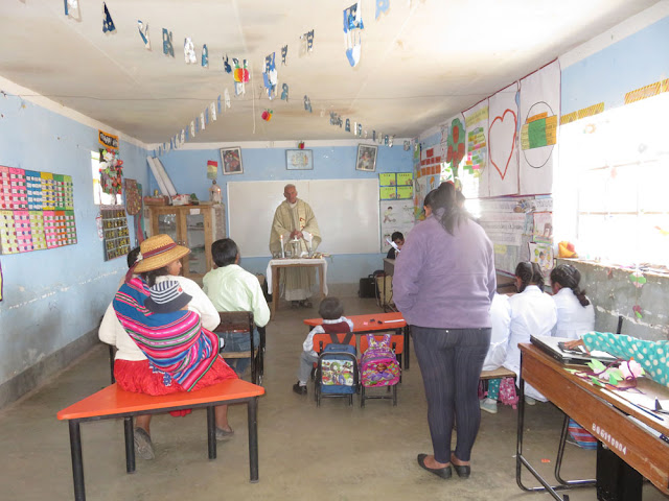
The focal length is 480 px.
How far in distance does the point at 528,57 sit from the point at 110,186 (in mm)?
4816

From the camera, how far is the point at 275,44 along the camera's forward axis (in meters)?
3.20

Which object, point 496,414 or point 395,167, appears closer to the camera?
point 496,414

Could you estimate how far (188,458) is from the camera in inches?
109

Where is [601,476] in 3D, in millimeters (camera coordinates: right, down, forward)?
(1239, 1050, 2230)

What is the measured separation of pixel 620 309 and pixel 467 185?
2.78 metres

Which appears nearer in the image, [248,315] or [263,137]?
[248,315]

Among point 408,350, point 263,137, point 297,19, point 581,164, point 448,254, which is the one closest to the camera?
point 448,254

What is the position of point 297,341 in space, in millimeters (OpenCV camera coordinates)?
(-403, 994, 5223)

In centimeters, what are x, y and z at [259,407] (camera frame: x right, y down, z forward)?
(-54, 114, 349)

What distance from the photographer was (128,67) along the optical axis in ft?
12.0

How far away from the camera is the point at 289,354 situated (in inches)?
188

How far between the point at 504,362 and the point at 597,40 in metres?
2.26

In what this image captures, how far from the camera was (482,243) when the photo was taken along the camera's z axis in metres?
2.31

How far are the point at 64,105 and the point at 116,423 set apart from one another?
328cm

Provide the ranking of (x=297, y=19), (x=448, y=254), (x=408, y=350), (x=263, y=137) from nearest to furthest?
1. (x=448, y=254)
2. (x=297, y=19)
3. (x=408, y=350)
4. (x=263, y=137)

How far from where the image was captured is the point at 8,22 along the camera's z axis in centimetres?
272

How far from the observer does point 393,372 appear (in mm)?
3377

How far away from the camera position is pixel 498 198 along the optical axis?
4863 mm

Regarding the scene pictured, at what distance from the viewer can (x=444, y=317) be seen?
2240mm

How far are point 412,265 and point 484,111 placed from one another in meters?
3.44

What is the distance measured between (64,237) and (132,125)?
2034 mm

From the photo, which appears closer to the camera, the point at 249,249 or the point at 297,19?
the point at 297,19
